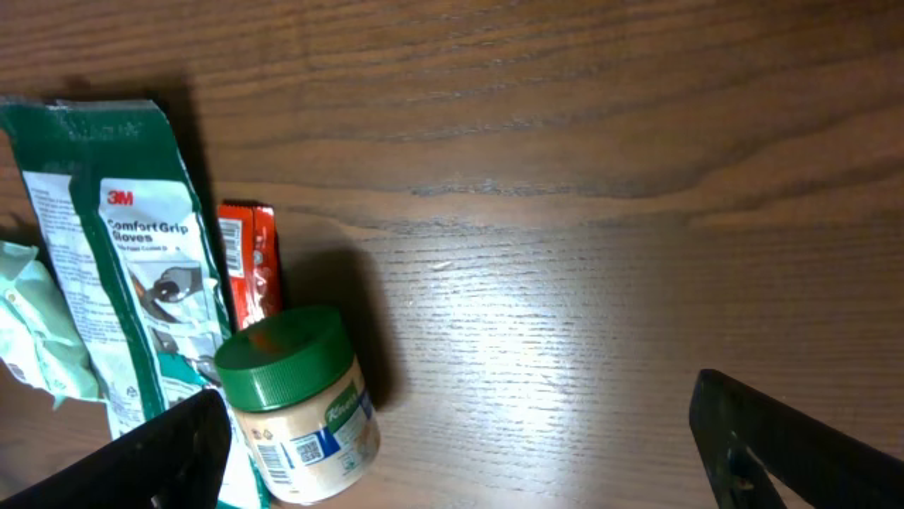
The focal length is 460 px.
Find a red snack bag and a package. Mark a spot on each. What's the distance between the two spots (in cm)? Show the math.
Red snack bag: at (246, 219), depth: about 25.3 cm
Package: at (110, 192), depth: about 25.8 cm
Difference across the image: about 8.2 cm
Depth difference = 25.8 - 25.3 = 0.5 cm
Total distance = sqrt(difference across the image^2 + depth difference^2) = sqrt(8.2^2 + 0.5^2) = 8.2 cm
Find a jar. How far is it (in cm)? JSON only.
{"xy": [287, 362], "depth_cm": 21.1}
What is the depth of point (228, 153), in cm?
24.4
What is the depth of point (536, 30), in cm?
18.4
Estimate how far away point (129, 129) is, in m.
0.238
